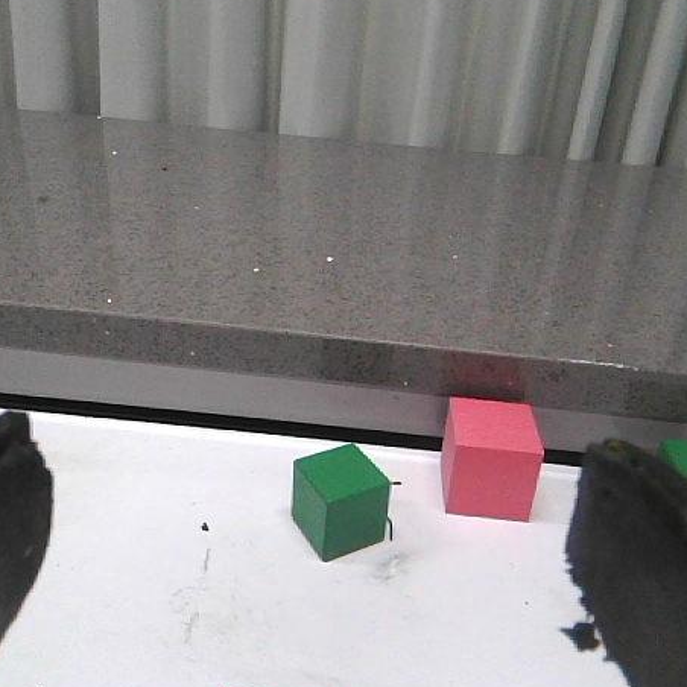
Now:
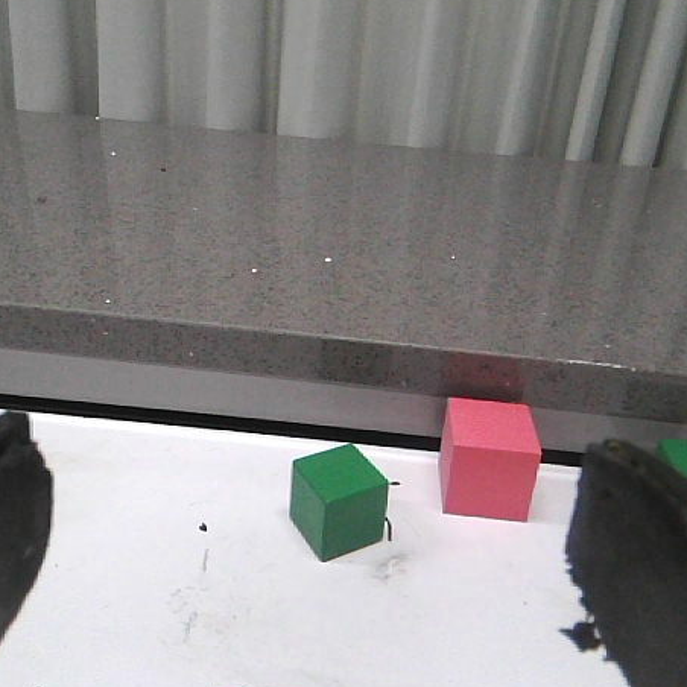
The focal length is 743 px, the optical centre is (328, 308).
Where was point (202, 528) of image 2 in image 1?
[204, 527]
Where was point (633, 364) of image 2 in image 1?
[635, 363]
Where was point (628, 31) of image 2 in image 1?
[630, 30]
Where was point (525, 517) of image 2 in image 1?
[526, 517]
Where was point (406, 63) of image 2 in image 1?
[408, 62]
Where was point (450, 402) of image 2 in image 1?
[452, 401]
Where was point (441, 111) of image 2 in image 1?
[443, 111]
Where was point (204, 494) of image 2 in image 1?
[206, 494]
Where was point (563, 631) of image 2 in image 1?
[563, 631]
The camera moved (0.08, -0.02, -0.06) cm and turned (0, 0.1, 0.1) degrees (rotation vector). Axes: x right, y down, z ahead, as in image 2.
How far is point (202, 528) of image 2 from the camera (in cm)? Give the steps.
Match in image 1: (204, 527)
Lens distortion: small
Corrected for the turn = (204, 527) rotated by (0, -0.1, -0.1) degrees = (203, 527)
Shift in x = 203 - 202 = 1 px, too small to triangulate
Estimated depth ≈ 50.9 cm
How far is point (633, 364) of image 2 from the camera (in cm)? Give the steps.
Match in image 1: (635, 363)
Lens distortion: small
Corrected for the turn = (635, 363) rotated by (0, -0.1, -0.1) degrees = (634, 362)
Shift in y = 362 - 364 = -2 px, too small to triangulate
Estimated depth ≈ 55.7 cm
